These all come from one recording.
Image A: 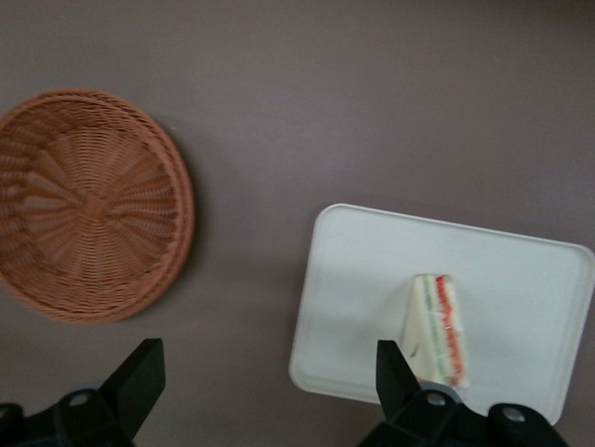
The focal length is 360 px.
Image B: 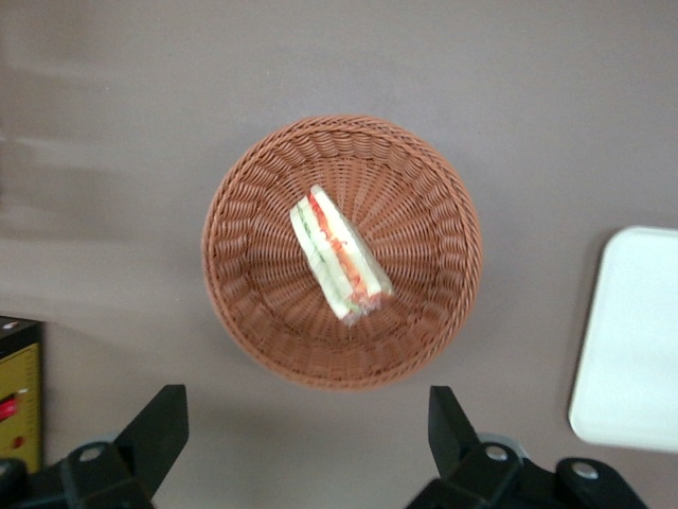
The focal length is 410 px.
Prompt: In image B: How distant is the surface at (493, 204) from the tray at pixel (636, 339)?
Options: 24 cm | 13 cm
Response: 24 cm

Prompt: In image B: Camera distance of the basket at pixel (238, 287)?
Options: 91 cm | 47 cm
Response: 47 cm

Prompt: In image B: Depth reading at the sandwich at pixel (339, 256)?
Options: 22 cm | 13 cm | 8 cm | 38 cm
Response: 38 cm

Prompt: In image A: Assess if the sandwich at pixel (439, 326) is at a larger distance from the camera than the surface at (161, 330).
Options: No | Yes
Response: No

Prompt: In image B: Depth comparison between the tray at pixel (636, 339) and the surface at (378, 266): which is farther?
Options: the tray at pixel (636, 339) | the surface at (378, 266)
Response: the tray at pixel (636, 339)

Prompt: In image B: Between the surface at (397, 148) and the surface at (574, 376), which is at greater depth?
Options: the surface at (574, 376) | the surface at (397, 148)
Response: the surface at (574, 376)

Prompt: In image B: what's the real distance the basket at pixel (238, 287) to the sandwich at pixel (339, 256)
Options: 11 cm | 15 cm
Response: 15 cm

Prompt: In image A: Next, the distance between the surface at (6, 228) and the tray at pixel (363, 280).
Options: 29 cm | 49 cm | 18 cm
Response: 49 cm

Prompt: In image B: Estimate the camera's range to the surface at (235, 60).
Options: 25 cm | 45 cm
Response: 45 cm

